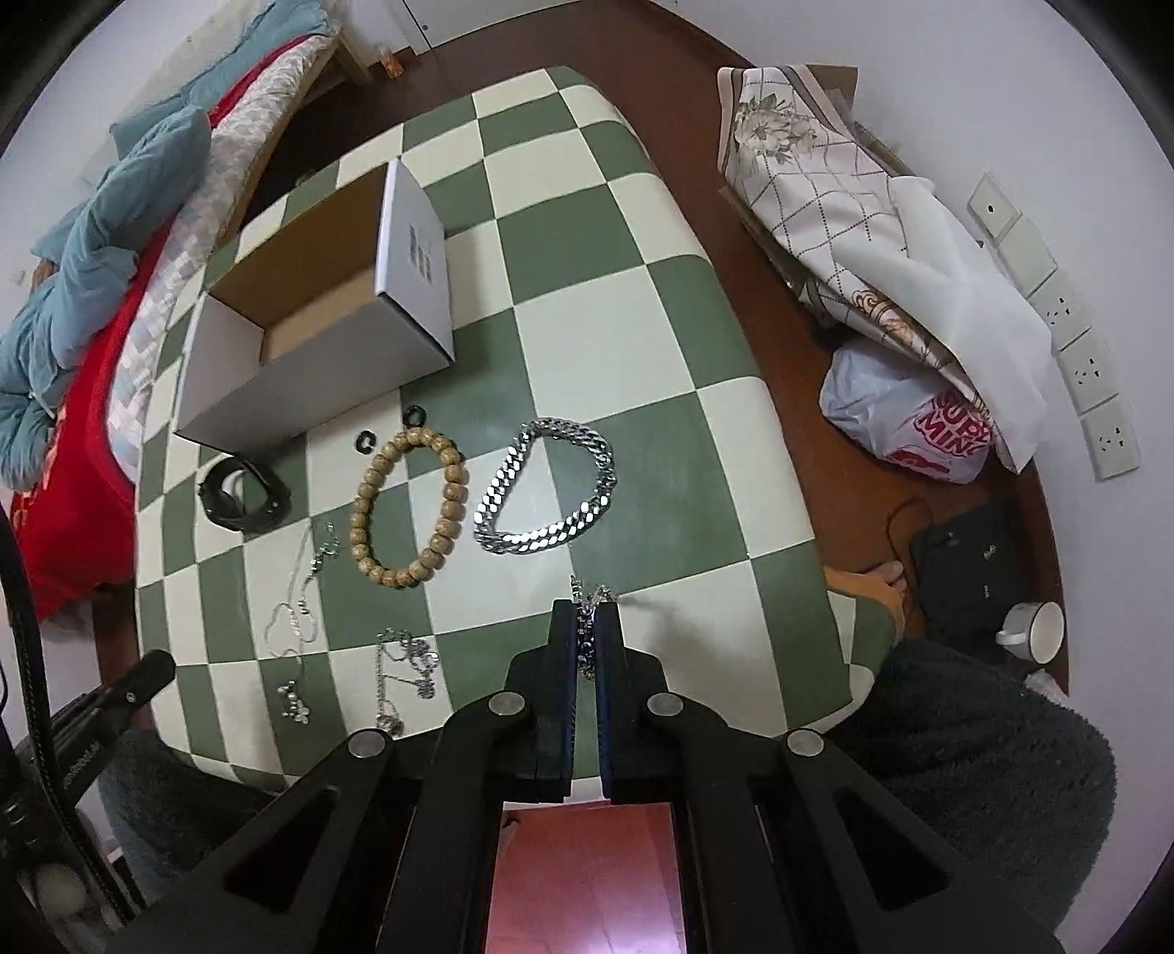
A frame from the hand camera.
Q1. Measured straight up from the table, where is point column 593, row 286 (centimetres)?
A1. 0.0cm

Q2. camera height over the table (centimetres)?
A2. 19.8cm

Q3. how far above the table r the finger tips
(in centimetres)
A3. 6.7cm

